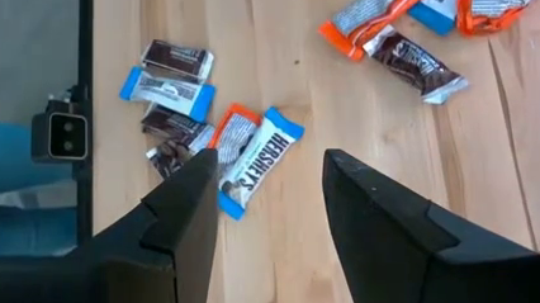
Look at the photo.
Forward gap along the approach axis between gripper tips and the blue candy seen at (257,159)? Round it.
The axial distance from the jaws to the blue candy seen at (257,159) is 0.19 m.
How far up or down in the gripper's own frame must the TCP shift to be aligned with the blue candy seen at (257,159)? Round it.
For the arm to point straight at the blue candy seen at (257,159), its up/down shift in the tool frame is 0.10 m down.
